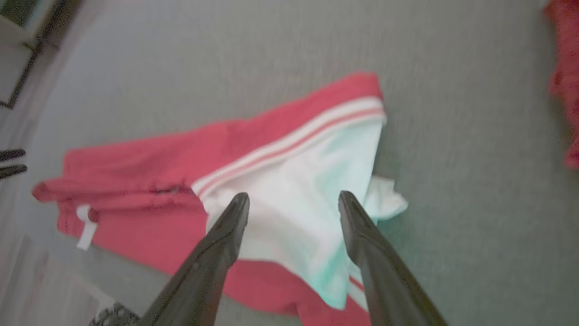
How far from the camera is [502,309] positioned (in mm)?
136

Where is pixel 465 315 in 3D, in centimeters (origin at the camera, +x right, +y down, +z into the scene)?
(11.7, 9.0, 14.2)

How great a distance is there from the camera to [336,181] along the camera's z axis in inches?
6.58

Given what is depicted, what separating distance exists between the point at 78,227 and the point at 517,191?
47.8cm

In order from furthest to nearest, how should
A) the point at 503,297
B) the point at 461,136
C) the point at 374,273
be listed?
the point at 461,136, the point at 503,297, the point at 374,273

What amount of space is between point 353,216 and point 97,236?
0.343 meters

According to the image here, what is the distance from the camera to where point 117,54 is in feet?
1.396

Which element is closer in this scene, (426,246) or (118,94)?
(426,246)

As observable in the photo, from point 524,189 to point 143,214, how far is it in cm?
35.6

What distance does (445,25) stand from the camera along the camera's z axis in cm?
20.0

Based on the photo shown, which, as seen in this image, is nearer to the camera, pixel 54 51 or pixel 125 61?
pixel 125 61

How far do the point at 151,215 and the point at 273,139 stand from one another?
17.3cm

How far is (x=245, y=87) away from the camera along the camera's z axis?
257mm

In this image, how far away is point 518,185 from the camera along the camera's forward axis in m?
0.149

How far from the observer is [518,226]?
143mm

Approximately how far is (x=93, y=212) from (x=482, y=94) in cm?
43.8

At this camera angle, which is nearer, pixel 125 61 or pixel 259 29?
pixel 259 29

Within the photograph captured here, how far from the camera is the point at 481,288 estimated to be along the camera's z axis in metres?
0.142

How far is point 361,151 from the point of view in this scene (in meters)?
0.165

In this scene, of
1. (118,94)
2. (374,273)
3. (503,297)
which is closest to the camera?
(374,273)

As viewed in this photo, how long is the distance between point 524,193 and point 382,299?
6.32 inches

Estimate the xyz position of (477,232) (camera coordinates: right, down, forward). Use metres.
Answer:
(0.131, 0.036, 0.150)

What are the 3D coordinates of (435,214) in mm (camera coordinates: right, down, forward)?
(107, 25, 162)
